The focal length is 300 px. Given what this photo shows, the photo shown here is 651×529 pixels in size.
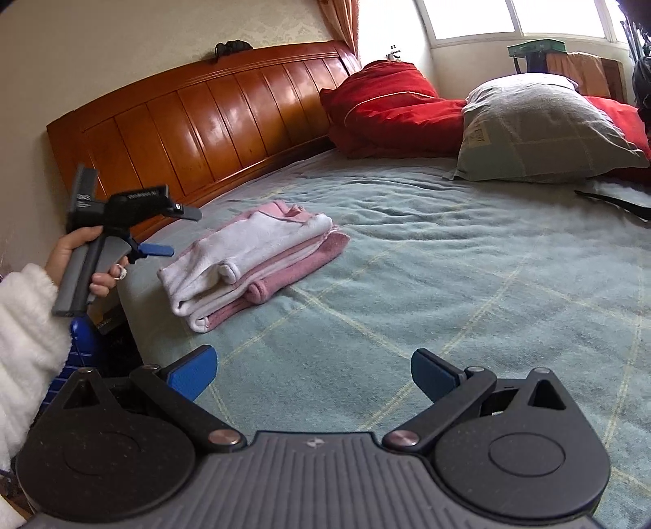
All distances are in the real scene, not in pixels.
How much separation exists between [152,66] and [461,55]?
218.0 cm

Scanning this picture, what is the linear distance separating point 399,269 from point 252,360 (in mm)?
194

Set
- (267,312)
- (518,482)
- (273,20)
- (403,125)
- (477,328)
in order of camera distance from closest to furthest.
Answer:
(518,482) < (477,328) < (267,312) < (403,125) < (273,20)

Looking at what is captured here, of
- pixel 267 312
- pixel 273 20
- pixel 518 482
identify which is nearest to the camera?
pixel 518 482

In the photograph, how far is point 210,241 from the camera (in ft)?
1.531

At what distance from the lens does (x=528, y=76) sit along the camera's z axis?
0.581m

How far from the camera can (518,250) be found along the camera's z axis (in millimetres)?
312

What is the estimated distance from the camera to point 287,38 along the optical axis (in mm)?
1108

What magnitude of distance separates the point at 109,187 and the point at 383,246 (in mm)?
886

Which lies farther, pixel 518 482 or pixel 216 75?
pixel 216 75

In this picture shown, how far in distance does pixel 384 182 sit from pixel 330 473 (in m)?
0.667

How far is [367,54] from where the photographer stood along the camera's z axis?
1.451 meters

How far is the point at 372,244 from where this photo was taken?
415 millimetres

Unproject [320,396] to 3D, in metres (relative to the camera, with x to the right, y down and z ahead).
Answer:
(0.005, 0.093, 0.230)

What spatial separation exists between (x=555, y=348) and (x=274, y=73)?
1.332 m

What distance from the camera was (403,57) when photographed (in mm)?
1666

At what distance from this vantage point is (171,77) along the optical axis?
836mm

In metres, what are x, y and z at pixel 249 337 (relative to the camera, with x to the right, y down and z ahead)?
(-0.070, 0.062, 0.316)

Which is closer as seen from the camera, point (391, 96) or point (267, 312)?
point (267, 312)

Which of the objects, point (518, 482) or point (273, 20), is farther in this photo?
point (273, 20)

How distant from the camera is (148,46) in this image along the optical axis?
75.9cm

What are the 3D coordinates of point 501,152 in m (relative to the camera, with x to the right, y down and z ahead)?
(0.379, -0.258, 0.493)

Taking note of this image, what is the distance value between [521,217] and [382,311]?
0.288 meters
